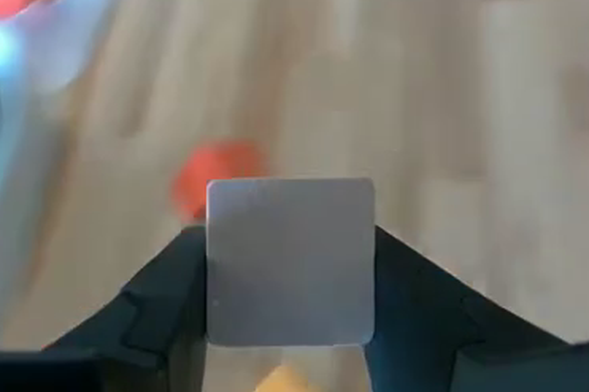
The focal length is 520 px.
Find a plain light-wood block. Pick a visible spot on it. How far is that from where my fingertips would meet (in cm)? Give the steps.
Where the fingertips would meet: pixel (283, 254), depth ≈ 11.0 cm
Plain light-wood block: pixel (291, 264), depth ≈ 8.7 cm
Ahead = object depth - fingertip depth = 8.7 - 11.0 = -2.3 cm
Right of the fingertips ≈ -0.1 cm
Down from the fingertips ≈ -0.2 cm
Straight-line distance = √(ahead² + right² + down²) = √((-2.3)² + (-0.1)² + (-0.2)²) = 2.3 cm
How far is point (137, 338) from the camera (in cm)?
6.2
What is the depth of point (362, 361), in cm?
26.8
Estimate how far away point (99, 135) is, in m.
0.351
